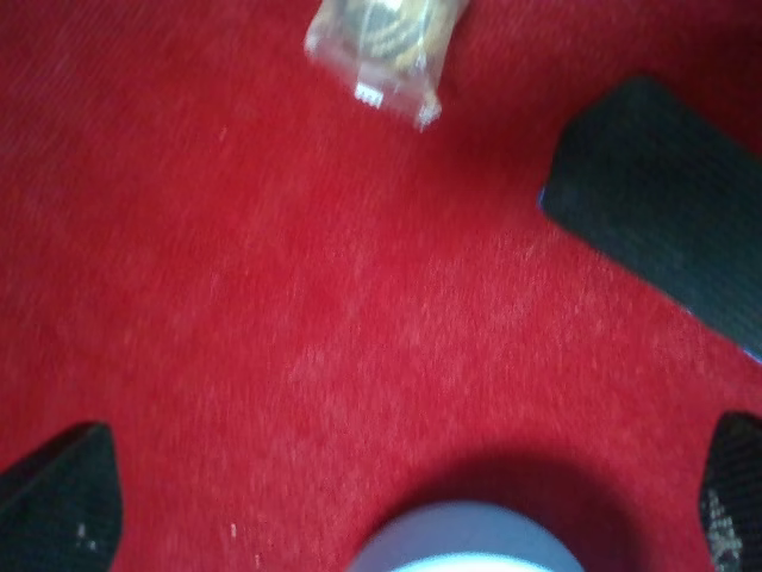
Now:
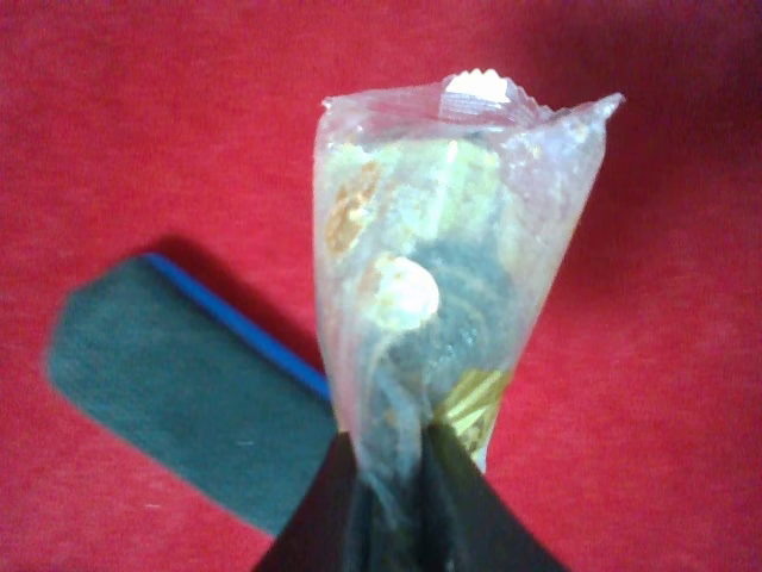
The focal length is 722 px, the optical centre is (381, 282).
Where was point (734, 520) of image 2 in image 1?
out of view
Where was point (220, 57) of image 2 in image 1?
out of view
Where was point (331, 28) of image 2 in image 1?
out of view
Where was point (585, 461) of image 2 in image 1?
out of view
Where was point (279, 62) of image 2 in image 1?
out of view
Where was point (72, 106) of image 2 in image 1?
out of view
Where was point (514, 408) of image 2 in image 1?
out of view
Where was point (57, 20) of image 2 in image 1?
out of view
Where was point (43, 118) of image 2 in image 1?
out of view
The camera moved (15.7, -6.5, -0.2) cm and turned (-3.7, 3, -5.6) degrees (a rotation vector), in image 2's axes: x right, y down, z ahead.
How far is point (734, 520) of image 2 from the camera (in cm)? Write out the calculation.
Match in image 1: out of view, so can't triangulate
Depth: about 29.6 cm
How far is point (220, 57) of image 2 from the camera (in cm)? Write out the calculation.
Match in image 1: out of view, so can't triangulate
Depth: about 25.7 cm
